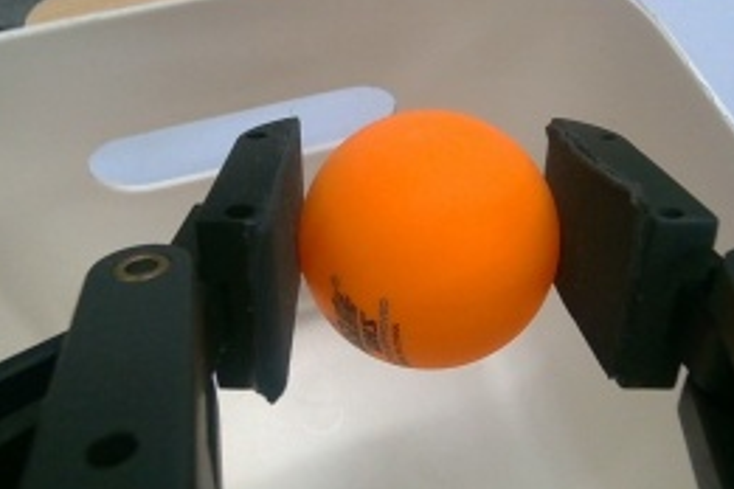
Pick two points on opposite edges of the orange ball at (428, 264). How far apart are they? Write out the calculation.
Actual span ~ 4.5 cm
Endpoints: (428, 111), (428, 366)
Apparent span = 366 - 111 = 255 px
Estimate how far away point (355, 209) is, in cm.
10.2
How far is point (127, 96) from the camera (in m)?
0.141
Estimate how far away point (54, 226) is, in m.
0.167
